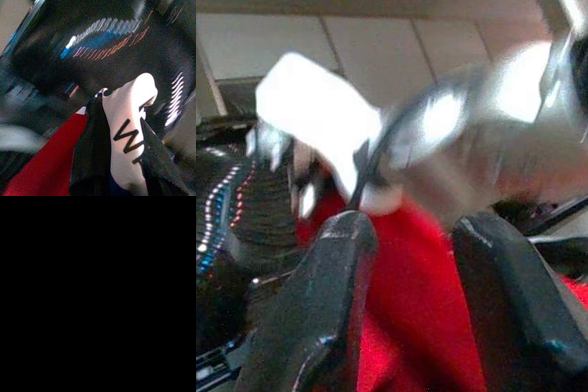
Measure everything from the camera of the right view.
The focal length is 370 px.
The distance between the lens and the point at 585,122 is 6.5 inches.
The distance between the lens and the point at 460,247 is 4.0 inches.
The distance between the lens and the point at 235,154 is 23.2 inches.
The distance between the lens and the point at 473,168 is 7.9 inches.
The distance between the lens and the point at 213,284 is 20.1 inches.
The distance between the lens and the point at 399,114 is 8.3 inches.
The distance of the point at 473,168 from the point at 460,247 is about 4.2 inches.
